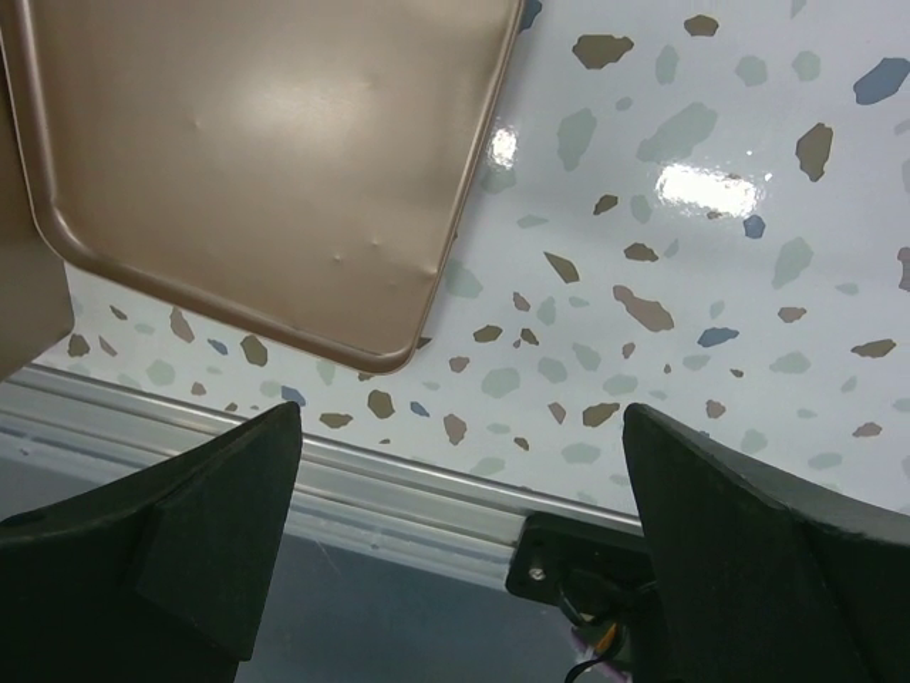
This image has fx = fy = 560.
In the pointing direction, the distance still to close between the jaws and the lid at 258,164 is one hundred twenty-five millimetres.
